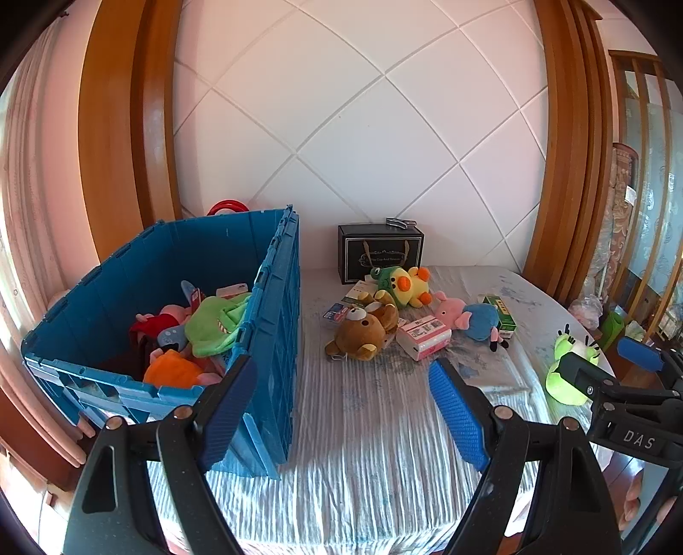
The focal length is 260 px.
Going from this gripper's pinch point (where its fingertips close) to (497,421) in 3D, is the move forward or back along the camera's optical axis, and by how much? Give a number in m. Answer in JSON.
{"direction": "back", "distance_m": 0.064}

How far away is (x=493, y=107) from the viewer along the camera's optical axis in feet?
2.20

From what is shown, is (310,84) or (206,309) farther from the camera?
(310,84)

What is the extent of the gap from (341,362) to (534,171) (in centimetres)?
107.3

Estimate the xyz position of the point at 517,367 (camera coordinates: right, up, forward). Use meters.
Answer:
(0.437, -0.195, 0.519)

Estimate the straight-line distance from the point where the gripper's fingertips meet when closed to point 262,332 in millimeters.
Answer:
121

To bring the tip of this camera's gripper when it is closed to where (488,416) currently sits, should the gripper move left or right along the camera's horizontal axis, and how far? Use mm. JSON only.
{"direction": "right", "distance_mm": 50}

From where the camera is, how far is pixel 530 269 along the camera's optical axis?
3.073ft

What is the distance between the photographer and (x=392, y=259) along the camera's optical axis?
83.3 centimetres

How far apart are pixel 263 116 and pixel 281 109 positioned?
0.06 metres

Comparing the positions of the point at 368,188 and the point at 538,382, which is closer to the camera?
the point at 538,382

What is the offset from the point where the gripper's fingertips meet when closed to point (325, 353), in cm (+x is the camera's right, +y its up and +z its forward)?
(-3.4, -11.6, 46.2)

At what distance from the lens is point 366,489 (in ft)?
1.05

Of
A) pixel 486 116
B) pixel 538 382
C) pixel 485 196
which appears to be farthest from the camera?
pixel 485 196

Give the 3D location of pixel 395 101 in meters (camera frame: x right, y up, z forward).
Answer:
(0.178, 0.601, 0.679)

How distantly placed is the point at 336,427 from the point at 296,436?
0.07 meters

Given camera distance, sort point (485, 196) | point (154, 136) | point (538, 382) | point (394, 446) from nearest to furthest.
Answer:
point (394, 446) → point (538, 382) → point (154, 136) → point (485, 196)

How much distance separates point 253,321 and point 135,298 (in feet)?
1.41

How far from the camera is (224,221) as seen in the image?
24.20 inches

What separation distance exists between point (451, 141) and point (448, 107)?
130mm

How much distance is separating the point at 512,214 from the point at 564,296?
1.778 feet

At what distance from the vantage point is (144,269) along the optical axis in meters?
0.49

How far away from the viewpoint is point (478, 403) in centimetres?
7.8

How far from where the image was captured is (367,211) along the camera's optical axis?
870mm

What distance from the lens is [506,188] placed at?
84.3cm

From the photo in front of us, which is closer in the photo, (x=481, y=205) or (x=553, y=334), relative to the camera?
(x=553, y=334)

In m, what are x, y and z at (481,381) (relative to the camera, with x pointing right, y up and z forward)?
(0.313, -0.208, 0.497)
